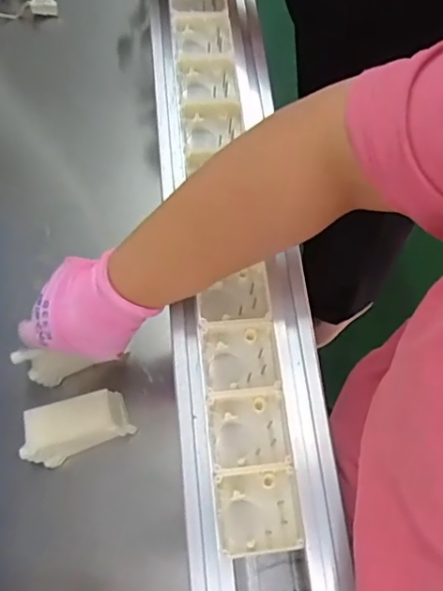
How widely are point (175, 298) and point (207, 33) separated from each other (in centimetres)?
27.3

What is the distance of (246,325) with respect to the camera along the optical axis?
0.394 m

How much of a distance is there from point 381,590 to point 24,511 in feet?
1.557

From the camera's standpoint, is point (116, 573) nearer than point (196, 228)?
No

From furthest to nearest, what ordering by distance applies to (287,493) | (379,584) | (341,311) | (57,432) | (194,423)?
(341,311) → (57,432) → (194,423) → (287,493) → (379,584)

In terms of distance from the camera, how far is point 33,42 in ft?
2.405

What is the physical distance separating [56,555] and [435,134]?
0.594 meters

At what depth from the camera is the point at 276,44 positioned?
73.4cm

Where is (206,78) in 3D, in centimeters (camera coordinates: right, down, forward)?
(-1.2, -19.3, 49.5)

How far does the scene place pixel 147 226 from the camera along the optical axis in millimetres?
380

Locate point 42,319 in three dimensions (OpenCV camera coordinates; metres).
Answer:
(-0.136, 0.019, 0.431)

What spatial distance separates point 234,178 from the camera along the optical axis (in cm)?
35.8

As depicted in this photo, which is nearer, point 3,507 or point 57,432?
point 57,432

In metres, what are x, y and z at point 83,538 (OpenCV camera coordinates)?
(-0.160, 0.284, 0.647)

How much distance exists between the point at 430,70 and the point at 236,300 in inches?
8.36

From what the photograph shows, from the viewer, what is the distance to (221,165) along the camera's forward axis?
0.358 m

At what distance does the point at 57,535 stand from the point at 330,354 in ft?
2.725

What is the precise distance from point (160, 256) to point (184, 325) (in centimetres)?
5.5

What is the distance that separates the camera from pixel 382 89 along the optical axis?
10.85 inches

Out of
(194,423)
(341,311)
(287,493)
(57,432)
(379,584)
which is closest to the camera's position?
(379,584)

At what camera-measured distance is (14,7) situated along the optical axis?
745 millimetres

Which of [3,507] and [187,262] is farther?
[3,507]

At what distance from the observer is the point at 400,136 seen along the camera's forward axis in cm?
25.8
